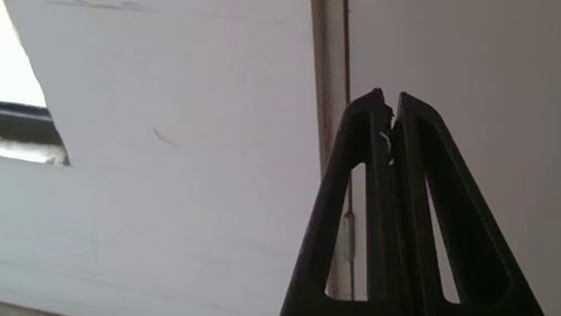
[request] So how far is the surface at (504,118) from the surface at (161,40)? Round it. Answer in a sentence.
[reply] The distance from the surface at (504,118) to the surface at (161,40) is 41 cm.
[request] Find the distance between the surface at (293,39) and the surface at (127,215). Round it. Answer in a sentence.
[reply] The vector from the surface at (293,39) to the surface at (127,215) has a length of 46 cm.
[request] closer one? the surface at (209,290) / the surface at (504,118)
Answer in a sentence.
[reply] Looking at the surface at (209,290) and the surface at (504,118), the camera sits closer to the surface at (504,118).
[request] When you look at this photo, can you tell me which of the two, the surface at (293,39) or the surface at (127,215), is positioned farther away from the camera that took it? Answer in a sentence.
[reply] Depth comparison of the surface at (293,39) and the surface at (127,215): the farther is the surface at (127,215).
